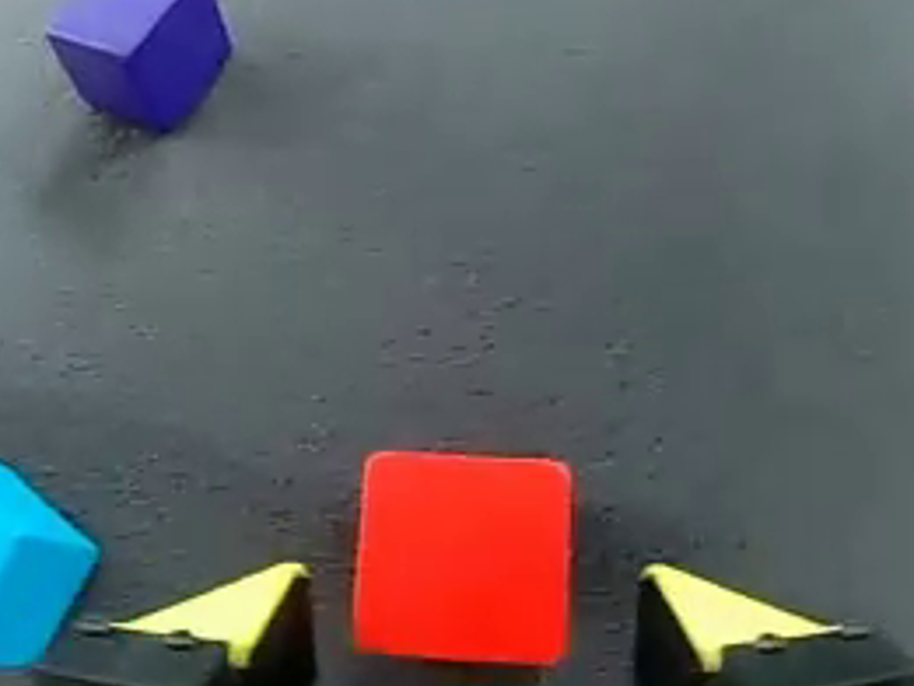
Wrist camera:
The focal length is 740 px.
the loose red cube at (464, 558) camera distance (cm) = 10
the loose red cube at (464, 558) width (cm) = 3
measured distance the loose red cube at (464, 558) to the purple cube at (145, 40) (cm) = 12
